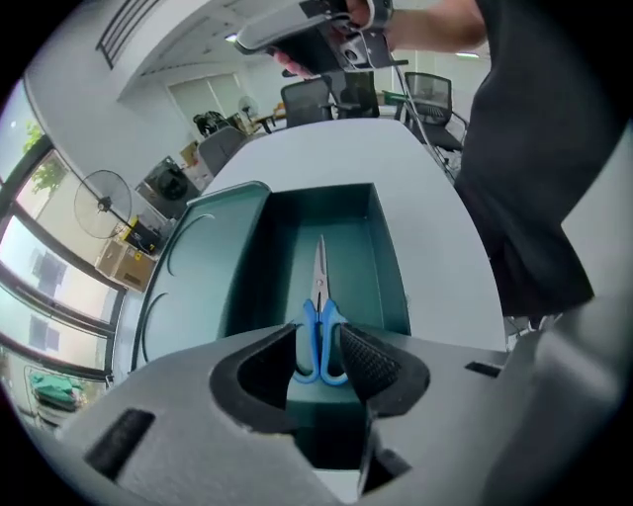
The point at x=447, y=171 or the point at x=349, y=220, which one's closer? point at x=349, y=220
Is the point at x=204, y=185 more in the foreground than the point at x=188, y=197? no
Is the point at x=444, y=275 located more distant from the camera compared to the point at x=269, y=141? no
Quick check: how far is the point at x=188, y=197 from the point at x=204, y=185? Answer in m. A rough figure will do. 0.5
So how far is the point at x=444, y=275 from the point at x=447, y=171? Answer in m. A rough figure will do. 2.0
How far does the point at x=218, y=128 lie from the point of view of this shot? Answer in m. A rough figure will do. 2.2
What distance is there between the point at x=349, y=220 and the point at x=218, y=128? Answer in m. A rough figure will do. 3.7
